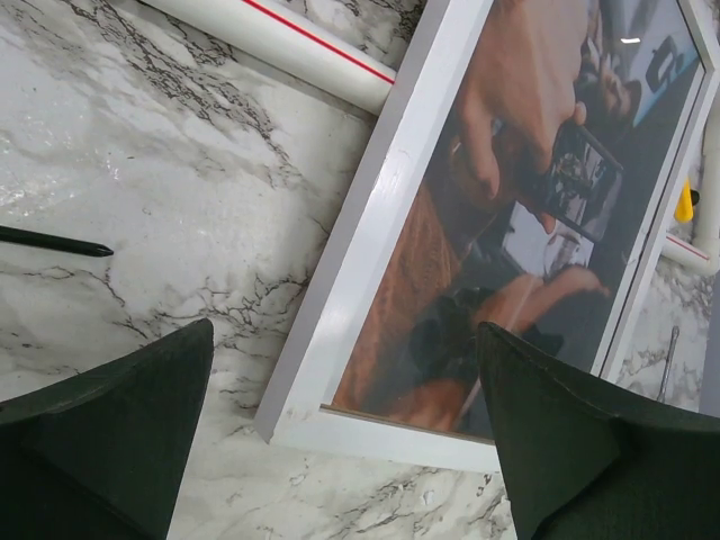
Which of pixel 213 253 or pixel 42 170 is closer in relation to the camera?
pixel 42 170

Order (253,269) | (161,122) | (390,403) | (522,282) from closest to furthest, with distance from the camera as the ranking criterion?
1. (161,122)
2. (253,269)
3. (390,403)
4. (522,282)

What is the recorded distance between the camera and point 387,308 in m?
0.239

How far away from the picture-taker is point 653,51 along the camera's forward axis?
36.4cm

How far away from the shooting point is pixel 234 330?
0.215m

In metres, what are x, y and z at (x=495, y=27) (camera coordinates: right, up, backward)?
(0.076, 0.143, -0.253)

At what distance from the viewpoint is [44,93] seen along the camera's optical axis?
6.46 inches

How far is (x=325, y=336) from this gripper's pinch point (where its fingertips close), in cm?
6.3

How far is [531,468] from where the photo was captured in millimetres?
101

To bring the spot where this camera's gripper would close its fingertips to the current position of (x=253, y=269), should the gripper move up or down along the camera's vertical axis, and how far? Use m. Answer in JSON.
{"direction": "up", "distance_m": 0.022}

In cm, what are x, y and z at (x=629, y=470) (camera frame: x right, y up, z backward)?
(3.9, -2.9, -6.4)

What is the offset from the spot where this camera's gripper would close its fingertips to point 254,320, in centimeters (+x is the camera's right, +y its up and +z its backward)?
(-4.8, -0.4, -7.2)

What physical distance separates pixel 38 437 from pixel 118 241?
0.130m

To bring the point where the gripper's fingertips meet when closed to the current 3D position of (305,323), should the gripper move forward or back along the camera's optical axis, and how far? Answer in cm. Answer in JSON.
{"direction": "forward", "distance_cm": 6.3}

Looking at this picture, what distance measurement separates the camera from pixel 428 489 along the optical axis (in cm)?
30.7

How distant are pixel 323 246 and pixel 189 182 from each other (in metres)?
0.077

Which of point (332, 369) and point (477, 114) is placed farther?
point (477, 114)

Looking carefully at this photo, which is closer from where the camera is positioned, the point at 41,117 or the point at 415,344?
the point at 41,117

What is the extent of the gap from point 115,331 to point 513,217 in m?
0.238

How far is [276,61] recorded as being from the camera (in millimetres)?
205

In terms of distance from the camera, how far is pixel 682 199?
0.489m

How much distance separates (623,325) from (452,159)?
0.272 m

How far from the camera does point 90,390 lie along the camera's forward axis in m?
0.087

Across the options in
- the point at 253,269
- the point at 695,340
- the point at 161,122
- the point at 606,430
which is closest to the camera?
the point at 606,430

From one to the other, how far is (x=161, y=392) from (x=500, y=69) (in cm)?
25.1

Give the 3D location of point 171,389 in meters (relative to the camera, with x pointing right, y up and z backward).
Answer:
(-0.051, -0.030, -0.116)

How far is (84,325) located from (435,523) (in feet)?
0.874
